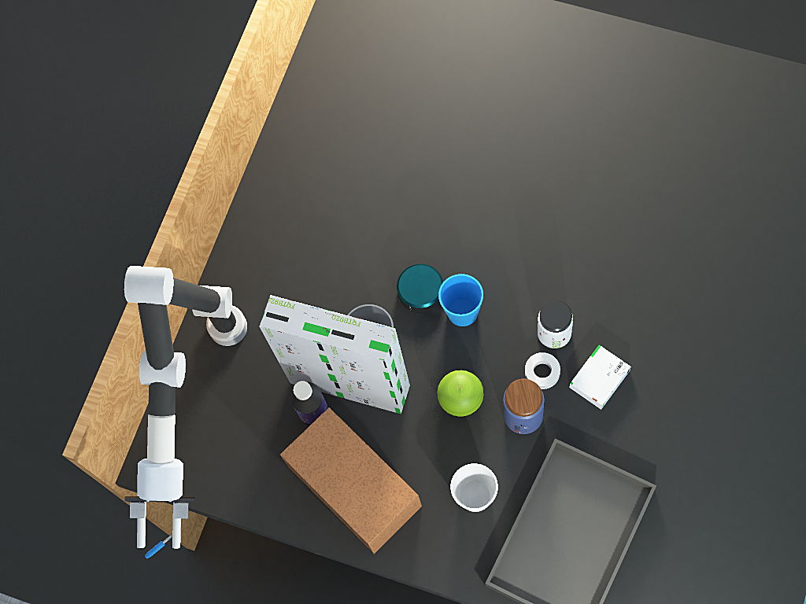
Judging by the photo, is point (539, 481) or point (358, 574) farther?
point (358, 574)

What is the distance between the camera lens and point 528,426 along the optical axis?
2.387 metres

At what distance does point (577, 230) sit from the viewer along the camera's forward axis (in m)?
2.559

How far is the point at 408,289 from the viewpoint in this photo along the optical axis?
250.9 cm

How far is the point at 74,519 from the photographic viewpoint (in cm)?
313.2

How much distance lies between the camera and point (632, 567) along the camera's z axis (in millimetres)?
2348

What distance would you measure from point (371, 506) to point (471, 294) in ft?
1.426

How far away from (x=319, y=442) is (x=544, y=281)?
514 mm

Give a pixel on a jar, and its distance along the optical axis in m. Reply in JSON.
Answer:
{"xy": [523, 406], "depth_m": 2.324}

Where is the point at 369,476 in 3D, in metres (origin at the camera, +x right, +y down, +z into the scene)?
(-0.056, 0.294, 2.334)

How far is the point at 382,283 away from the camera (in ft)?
8.378

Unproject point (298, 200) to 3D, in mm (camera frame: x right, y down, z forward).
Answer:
(-197, -191, 2622)

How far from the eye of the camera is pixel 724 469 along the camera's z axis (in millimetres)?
2391

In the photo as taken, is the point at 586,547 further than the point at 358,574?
No

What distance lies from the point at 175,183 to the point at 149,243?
0.543 feet

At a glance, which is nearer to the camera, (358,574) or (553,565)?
(553,565)

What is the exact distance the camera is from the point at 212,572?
306.8 cm

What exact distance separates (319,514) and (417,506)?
17.5 centimetres
